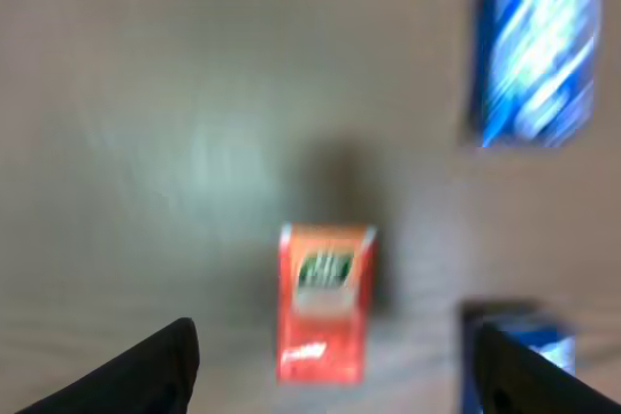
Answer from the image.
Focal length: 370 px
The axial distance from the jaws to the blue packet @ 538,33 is 7.7 cm.
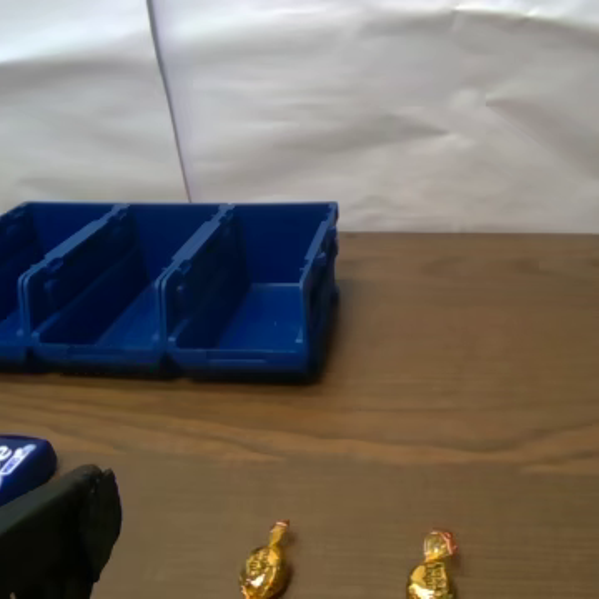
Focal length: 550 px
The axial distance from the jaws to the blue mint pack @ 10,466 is 14.1 cm.
